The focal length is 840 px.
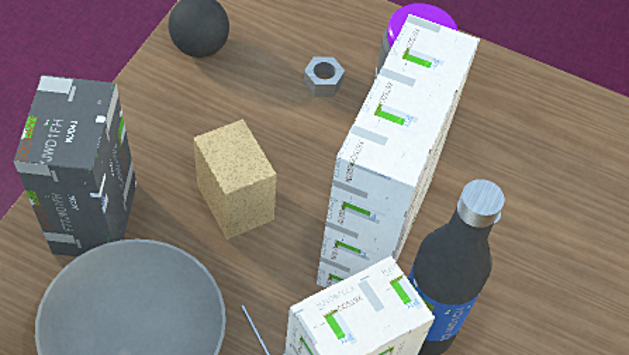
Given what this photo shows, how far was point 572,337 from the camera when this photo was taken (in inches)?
31.34

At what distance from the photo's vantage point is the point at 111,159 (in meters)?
0.739

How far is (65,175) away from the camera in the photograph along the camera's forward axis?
2.252ft

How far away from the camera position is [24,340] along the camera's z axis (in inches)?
29.76

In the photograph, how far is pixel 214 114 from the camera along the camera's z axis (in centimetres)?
91.2

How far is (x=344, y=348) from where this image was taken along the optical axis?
23.75 inches

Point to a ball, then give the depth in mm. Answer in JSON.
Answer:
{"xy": [199, 26], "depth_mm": 903}

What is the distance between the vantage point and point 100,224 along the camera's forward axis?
0.749 metres

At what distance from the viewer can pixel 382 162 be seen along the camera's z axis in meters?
0.630

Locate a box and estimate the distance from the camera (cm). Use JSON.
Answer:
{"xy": [393, 148], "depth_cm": 63.8}
